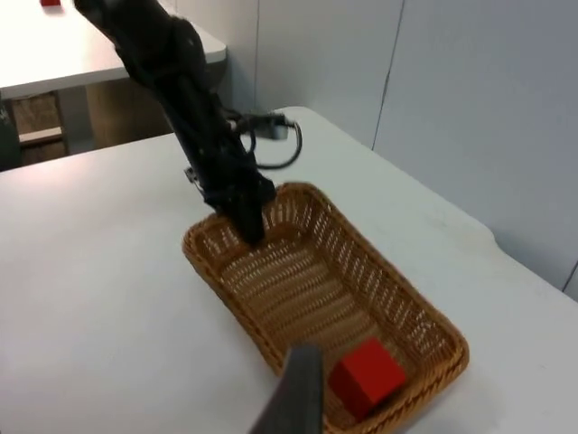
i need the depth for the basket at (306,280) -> Roughly 699 mm
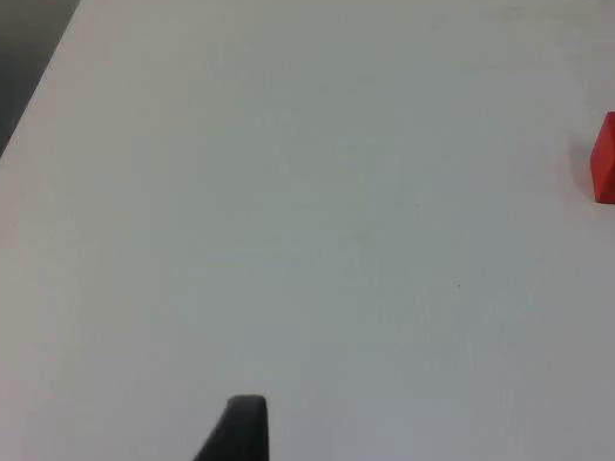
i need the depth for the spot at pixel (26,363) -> Roughly 462 mm
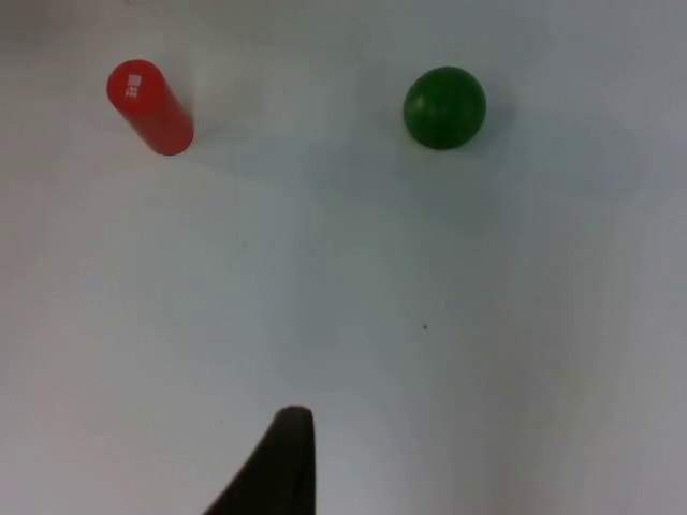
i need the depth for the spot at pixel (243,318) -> Roughly 366 mm
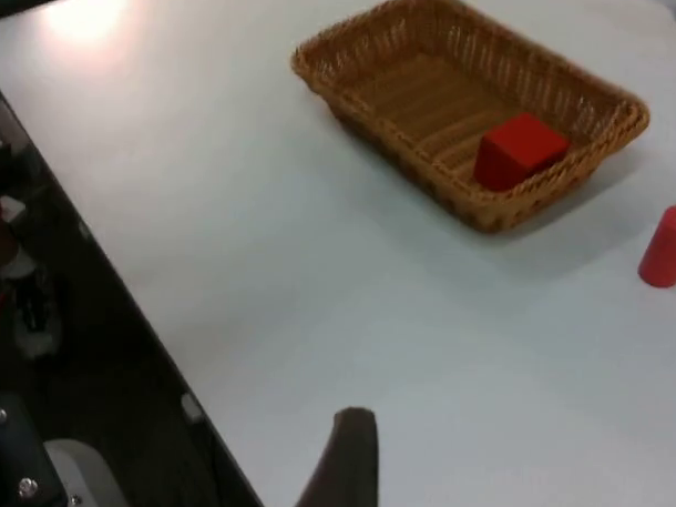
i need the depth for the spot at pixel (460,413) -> Roughly 437 mm
